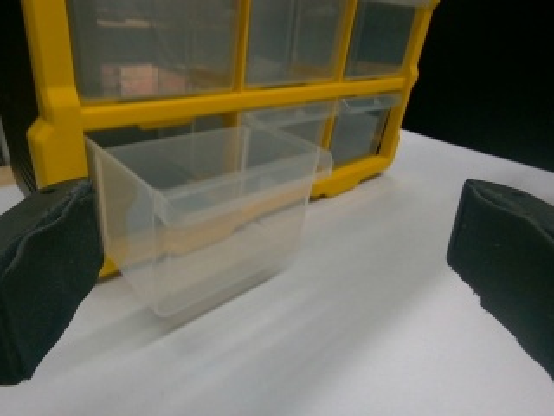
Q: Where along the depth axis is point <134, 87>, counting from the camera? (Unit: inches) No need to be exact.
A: 9
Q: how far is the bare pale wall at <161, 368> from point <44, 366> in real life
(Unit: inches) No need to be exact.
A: not found
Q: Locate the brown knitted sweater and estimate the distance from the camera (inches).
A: no brown knitted sweater in this image
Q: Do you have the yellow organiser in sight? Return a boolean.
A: true
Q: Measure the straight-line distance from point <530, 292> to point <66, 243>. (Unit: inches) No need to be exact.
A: 4
